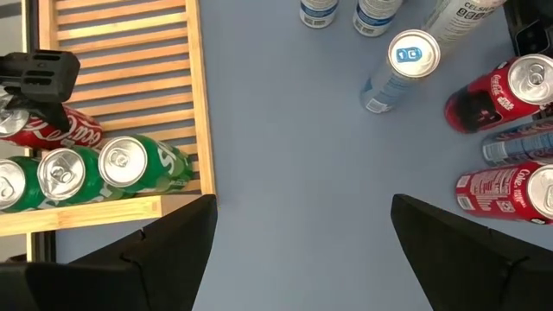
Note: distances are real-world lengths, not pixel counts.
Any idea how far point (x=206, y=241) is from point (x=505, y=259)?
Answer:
I get 8.1 cm.
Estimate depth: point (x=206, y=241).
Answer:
It's roughly 9.4 cm from the lens.
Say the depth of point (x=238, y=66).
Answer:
Roughly 43.2 cm.
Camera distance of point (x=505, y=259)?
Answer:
I'd say 5.9 cm.
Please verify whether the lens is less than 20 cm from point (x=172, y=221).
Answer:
yes
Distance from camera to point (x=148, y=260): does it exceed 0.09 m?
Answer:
no
